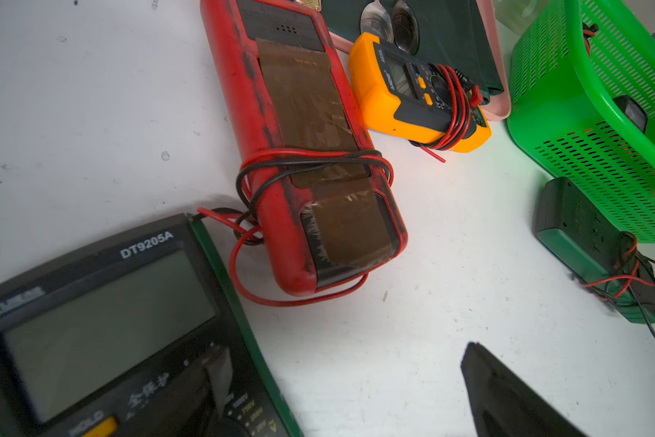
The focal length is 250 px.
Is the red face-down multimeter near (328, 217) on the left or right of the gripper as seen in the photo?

left

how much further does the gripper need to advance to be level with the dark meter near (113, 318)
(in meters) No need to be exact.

0.01

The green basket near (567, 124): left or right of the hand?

right

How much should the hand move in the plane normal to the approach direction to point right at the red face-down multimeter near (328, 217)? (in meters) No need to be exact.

0.01 to the left and 0.03 up

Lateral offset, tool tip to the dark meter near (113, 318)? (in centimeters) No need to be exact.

10 to the left

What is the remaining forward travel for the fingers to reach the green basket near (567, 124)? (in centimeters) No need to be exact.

21

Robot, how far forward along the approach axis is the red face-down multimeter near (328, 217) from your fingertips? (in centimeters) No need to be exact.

6

